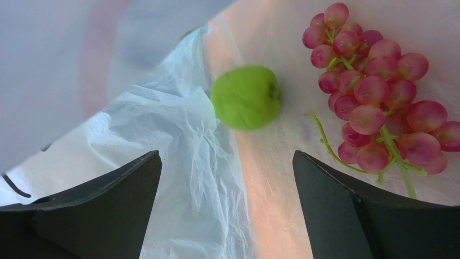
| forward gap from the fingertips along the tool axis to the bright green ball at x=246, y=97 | 0.09 m |
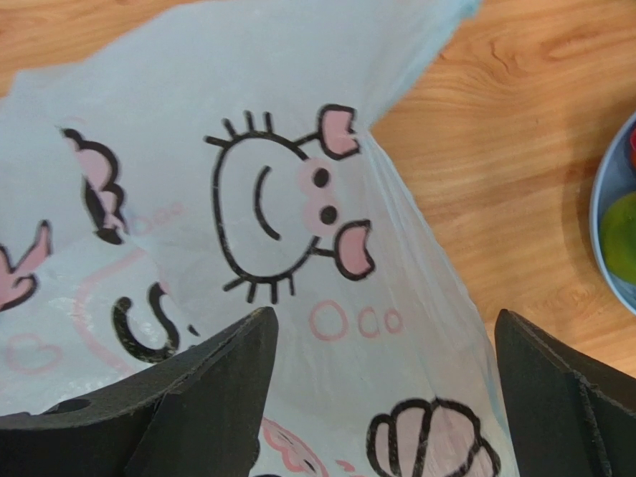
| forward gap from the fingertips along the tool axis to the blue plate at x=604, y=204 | 0.19 m |
